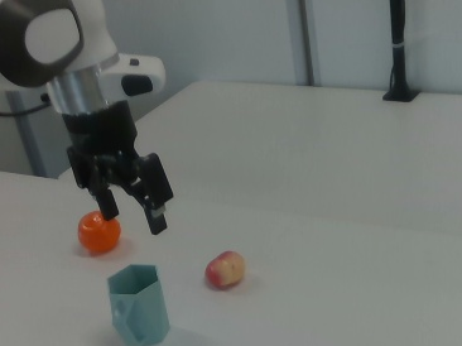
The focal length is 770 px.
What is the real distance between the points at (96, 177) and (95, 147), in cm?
6.9
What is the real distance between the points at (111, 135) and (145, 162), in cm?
4.8
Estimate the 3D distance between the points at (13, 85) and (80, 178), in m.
0.23
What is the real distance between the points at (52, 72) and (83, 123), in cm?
10.2
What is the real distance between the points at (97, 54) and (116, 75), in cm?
2.8
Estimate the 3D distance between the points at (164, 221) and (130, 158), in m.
0.09
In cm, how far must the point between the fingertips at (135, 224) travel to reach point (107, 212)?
4.5
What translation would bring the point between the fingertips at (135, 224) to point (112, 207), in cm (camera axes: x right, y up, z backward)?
-3.4, 2.2, -2.1
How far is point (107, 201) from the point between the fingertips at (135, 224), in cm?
5.0
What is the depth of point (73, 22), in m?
0.77
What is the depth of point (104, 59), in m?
0.83
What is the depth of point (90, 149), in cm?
87.2
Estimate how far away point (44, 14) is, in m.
0.73
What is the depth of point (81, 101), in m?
0.83
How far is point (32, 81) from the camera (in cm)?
74.5
